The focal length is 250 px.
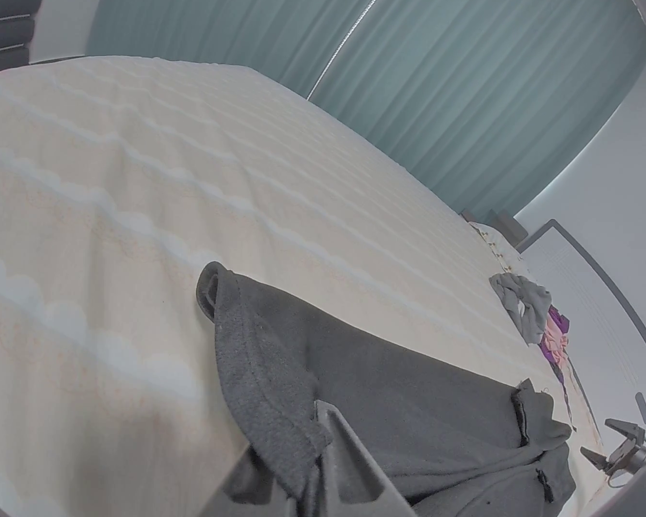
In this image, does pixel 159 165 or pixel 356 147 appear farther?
pixel 356 147

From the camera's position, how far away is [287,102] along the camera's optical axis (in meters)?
0.740

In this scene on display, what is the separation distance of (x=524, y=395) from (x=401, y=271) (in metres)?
0.253

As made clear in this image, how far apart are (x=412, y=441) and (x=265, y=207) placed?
0.224 metres

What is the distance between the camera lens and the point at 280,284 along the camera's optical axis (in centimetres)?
17.7

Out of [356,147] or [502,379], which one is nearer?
[502,379]

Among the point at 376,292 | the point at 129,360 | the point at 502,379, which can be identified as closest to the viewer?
the point at 129,360

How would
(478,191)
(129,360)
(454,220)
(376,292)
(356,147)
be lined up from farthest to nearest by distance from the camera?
(478,191) → (454,220) → (356,147) → (376,292) → (129,360)

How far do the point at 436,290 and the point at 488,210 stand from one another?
1.841 meters

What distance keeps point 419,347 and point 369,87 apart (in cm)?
149.9

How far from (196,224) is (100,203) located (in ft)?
0.222

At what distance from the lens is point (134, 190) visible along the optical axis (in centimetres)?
14.8

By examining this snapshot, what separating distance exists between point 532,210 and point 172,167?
7.296 feet

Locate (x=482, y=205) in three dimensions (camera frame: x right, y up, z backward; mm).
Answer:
(1214, 416, -1726)

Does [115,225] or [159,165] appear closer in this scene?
[115,225]

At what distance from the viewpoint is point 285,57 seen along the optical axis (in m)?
1.172

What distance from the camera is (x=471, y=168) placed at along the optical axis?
60.46 inches

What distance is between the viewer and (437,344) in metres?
0.254

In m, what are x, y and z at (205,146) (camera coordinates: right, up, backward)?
(-0.127, 0.125, -0.246)

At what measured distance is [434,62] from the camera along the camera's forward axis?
115.4 cm

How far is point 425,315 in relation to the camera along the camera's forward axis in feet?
0.921

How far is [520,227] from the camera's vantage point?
1.566 m

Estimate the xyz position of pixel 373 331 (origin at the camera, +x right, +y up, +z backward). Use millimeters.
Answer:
(43, -61, -205)
